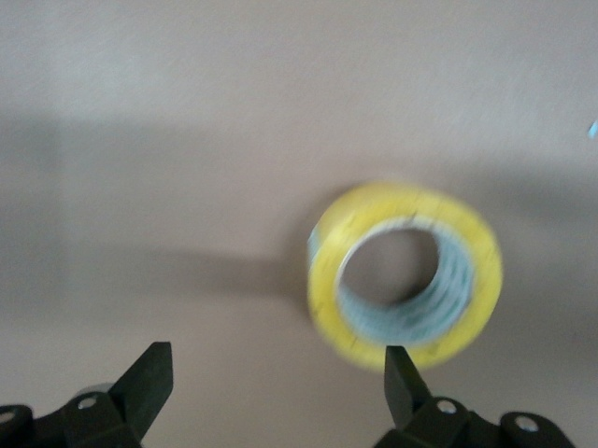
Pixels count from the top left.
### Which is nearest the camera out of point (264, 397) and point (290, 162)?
point (290, 162)

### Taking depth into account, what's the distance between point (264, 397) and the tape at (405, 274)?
14 centimeters

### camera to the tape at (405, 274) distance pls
25 centimeters

